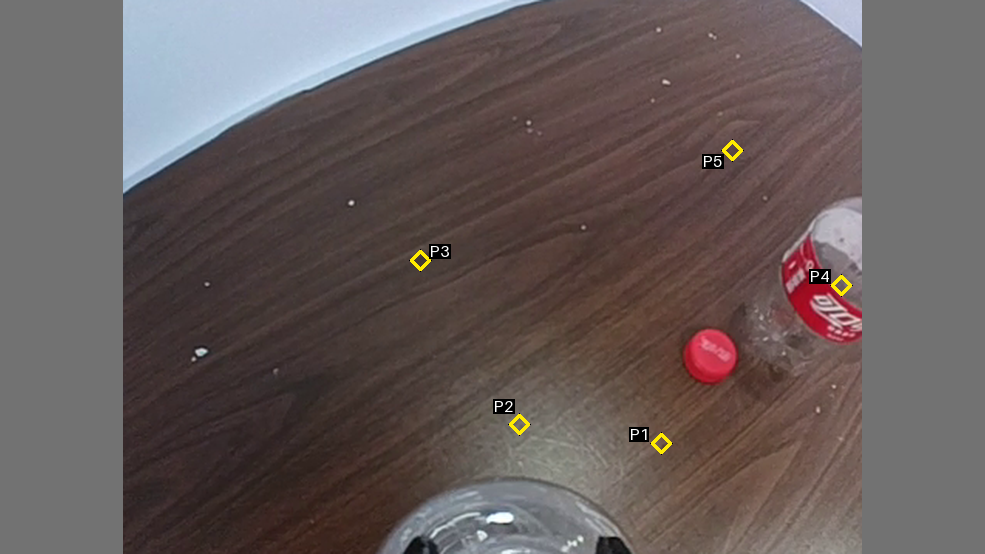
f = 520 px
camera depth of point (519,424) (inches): 10.6
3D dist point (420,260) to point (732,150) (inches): 10.1
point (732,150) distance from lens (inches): 14.7
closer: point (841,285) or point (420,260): point (841,285)
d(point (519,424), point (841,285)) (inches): 6.9
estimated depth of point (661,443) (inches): 10.3
